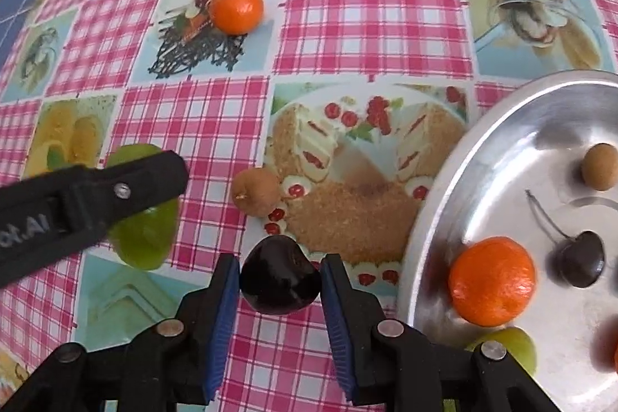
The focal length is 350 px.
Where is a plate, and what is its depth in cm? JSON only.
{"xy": [533, 139], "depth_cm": 14.1}
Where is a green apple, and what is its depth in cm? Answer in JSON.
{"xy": [142, 238], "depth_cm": 13.0}
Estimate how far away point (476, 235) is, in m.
0.146
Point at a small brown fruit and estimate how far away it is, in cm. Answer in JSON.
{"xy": [255, 188], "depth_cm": 16.8}
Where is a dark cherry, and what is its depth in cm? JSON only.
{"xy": [280, 282], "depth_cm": 11.0}
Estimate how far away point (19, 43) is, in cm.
35.7
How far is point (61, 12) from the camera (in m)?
0.333
